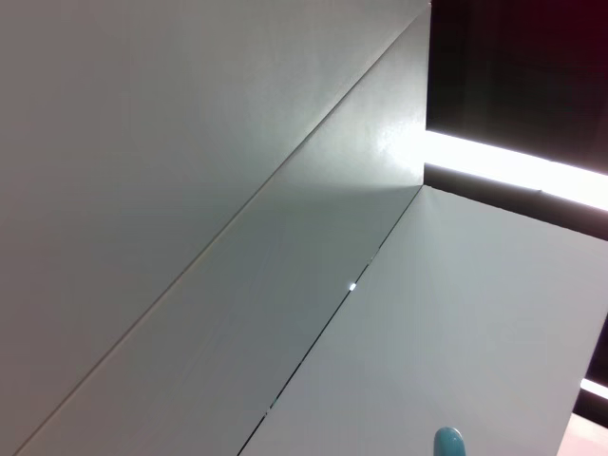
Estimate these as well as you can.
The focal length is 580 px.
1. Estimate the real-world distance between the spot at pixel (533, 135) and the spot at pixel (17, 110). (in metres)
3.328
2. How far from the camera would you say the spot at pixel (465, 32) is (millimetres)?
3152
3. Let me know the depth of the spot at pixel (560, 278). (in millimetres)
1060
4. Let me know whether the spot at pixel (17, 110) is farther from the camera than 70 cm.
no
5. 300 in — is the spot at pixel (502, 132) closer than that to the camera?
yes
